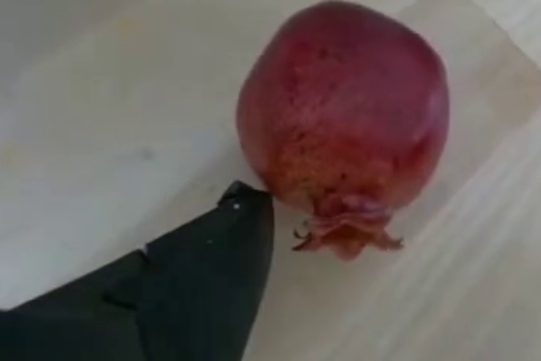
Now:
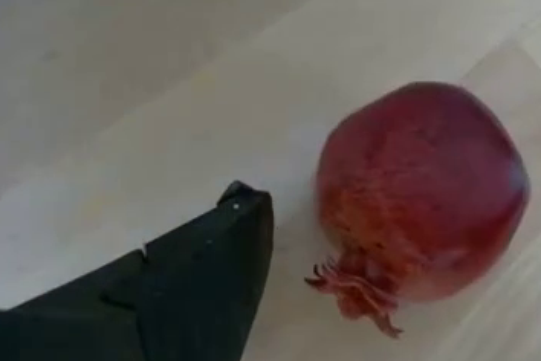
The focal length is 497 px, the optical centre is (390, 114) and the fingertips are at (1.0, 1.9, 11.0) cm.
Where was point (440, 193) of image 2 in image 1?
[360, 114]
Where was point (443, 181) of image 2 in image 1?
[364, 102]
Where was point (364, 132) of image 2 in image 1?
[281, 64]
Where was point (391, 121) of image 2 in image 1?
[307, 48]
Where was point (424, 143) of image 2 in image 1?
[343, 65]
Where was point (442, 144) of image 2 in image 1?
[362, 66]
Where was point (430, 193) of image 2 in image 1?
[357, 115]
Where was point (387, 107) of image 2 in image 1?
[298, 31]
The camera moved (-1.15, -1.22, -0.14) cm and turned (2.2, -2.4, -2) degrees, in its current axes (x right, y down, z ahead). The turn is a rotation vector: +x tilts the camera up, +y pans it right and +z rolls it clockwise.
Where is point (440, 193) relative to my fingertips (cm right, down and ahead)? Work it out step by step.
Same point in image 1: (360, 114)
Lens distortion: small
Corrected for the turn = (360, 114) rotated by (-2.2, 2.4, 2) degrees = (381, 132)
Shift in y = 132 - 193 = -61 px
Pixels from centre = 132 - 114 = 18 px
Depth = (focal length × move down - pixels from centre × move ahead) / shift = (497 × (-1.22) - 18 × (-0.14)) / (-61) = (-606.34 - (-2.52)) / (-61) = -603.82 / (-61) = 9.9 cm
Right of the camera = (x - centre x) × depth / focal length = (440 - 390) × 9.9 / 497 = 1.0 cm
Down from the camera = (y - centre y) × depth / focal length = (193 - 114) × 9.9 / 497 = 1.6 cm
Offset = (right, down, depth) - fingertips = (1.0, 1.6, 9.9) - (1.0, 1.9, 11.0) = (0.0, -0.3, -1.1) cm
Would the fingertips close on that exact spot? yes
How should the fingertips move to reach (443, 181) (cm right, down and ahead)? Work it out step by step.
Same point in image 1: (364, 102)
Lens distortion: small
Corrected for the turn = (364, 102) rotated by (-2.2, 2.4, 2) degrees = (385, 121)
Shift in y = 121 - 181 = -60 px
Pixels from centre = 121 - 114 = 7 px
Depth = (focal length × move down - pixels from centre × move ahead) / shift = (497 × (-1.22) - 7 × (-0.14)) / (-60) = (-606.34 - (-0.98)) / (-60) = -605.36 / (-60) = 10.1 cm
Right of the camera = (x - centre x) × depth / focal length = (443 - 390) × 10.1 / 497 = 1.1 cm
Down from the camera = (y - centre y) × depth / focal length = (181 - 114) × 10.1 / 497 = 1.4 cm
Offset = (right, down, depth) - fingertips = (1.1, 1.4, 10.1) - (1.0, 1.9, 11.0) = (0.1, -0.5, -0.9) cm
Would the fingertips close on that exact spot? yes
